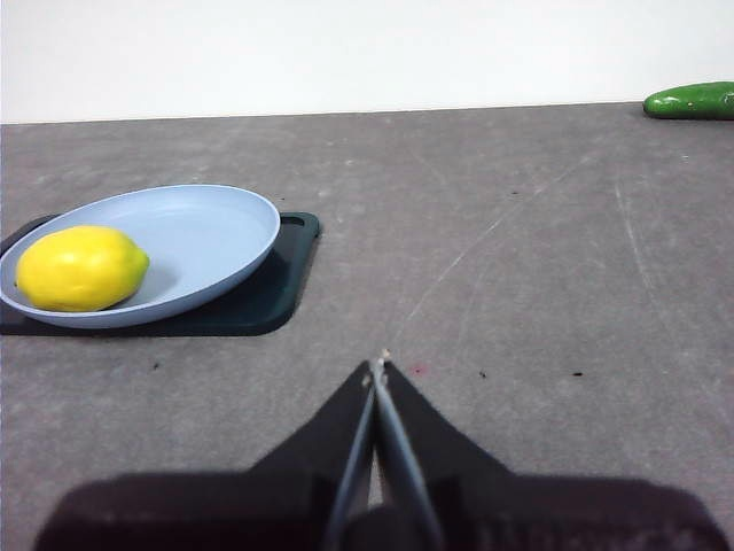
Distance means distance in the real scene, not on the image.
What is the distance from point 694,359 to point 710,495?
3.61 inches

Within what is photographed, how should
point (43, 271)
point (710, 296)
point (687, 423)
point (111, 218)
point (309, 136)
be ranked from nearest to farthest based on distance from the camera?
point (687, 423) < point (43, 271) < point (710, 296) < point (111, 218) < point (309, 136)

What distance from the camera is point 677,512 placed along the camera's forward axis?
0.053 metres

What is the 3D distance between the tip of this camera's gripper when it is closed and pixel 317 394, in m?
0.175

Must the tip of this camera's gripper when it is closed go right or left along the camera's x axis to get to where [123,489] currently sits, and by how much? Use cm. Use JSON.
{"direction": "left", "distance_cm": 2.8}

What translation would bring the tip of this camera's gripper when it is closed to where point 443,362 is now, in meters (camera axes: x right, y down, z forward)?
(0.039, 0.023, 0.183)

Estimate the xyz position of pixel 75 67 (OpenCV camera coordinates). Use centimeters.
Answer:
(-43.4, -29.9, 74.9)

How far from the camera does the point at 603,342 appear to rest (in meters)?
0.312

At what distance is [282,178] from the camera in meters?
0.559

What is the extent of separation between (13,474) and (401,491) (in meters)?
0.255

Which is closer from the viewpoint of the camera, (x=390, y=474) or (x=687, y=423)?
(x=390, y=474)

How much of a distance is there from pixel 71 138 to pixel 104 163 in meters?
0.144

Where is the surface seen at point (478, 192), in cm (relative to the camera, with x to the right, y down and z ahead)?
(10.0, -8.0, 50.3)

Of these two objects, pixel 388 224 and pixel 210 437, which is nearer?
pixel 210 437

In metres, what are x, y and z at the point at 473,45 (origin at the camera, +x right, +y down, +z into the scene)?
(0.130, -0.308, 0.699)

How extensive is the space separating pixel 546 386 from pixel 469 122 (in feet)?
1.576

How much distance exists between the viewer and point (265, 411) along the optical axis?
282 millimetres

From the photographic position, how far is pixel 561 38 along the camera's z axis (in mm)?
686

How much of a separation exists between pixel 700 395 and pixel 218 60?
705mm

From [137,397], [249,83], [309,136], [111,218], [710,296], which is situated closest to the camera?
[137,397]

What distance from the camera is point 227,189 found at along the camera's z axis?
0.459 metres

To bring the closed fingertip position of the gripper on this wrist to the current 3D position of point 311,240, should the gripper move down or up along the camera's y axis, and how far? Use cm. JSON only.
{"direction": "up", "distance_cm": 5.7}

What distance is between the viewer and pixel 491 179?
1.723 feet

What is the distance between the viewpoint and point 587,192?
1.596ft

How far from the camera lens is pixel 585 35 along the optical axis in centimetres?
68.2

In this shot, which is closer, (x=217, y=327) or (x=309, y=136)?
(x=217, y=327)

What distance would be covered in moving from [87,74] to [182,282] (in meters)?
0.555
